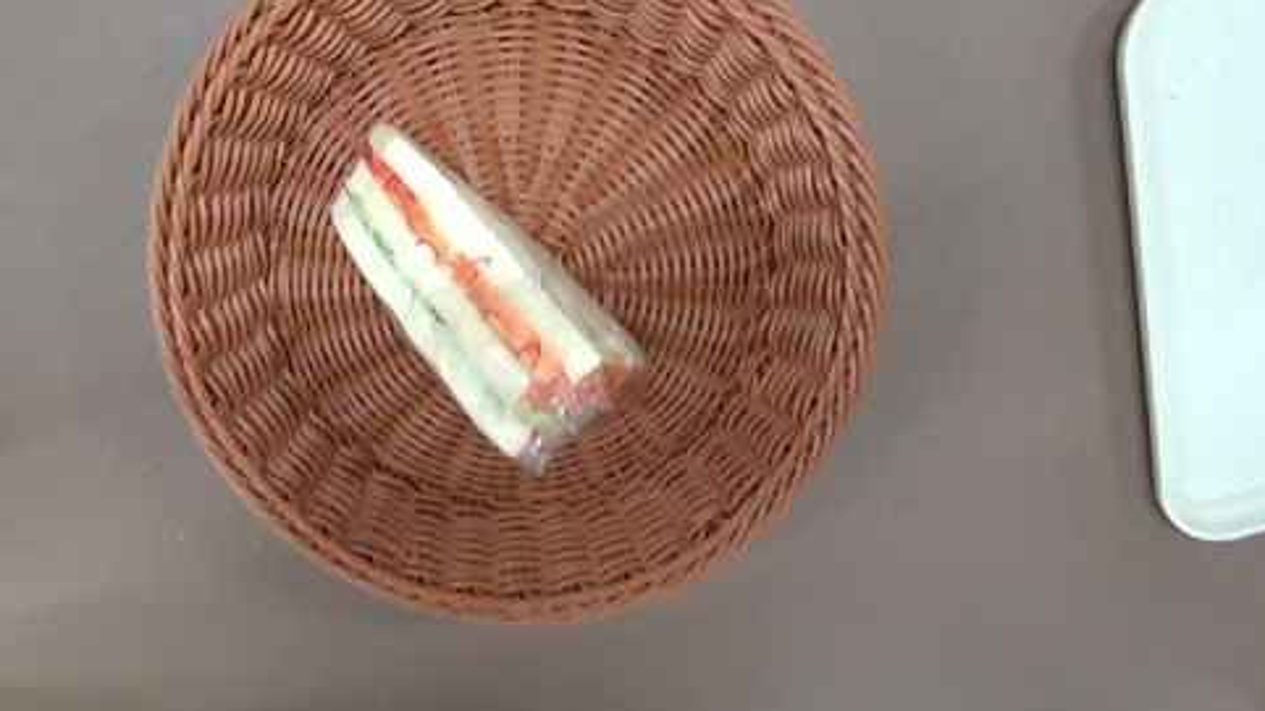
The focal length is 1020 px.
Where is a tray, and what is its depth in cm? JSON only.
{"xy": [1263, 224], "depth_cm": 45.0}
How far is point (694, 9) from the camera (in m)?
0.38
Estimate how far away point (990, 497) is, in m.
0.50
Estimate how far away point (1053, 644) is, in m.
0.53
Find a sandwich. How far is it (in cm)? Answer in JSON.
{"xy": [484, 300], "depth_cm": 36.0}
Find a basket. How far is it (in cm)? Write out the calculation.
Position in the image: (266, 457)
Opposite edges: (150, 253), (883, 253)
Size in pixels = 883 - 150 = 733 px
Actual size ≈ 28.8 cm
Distance from the camera = focal length · actual size / size in pixels = 1020 · 28.8 / 733 = 40.1 cm
